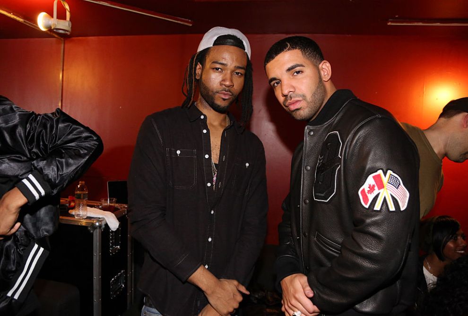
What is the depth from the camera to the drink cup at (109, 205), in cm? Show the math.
Edge pixels: (101, 205), (115, 205)
Physical span across the view ≈ 15.3 cm
Span in pixels = 115 - 101 = 14 px
Focal length ≈ 320 px
Distance from the camera = focal length · physical span / span in pixels = 320 · 15.3 / 14 = 349.7 cm
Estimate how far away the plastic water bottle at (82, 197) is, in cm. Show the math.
Edge pixels: (81, 180), (80, 218)
Physical span across the view ≈ 36.6 cm
Span in pixels = √((81 - 80)² + (218 - 180)²) = 38 px
Distance from the camera = focal length · physical span / span in pixels = 320 · 36.6 / 38 = 308.2 cm
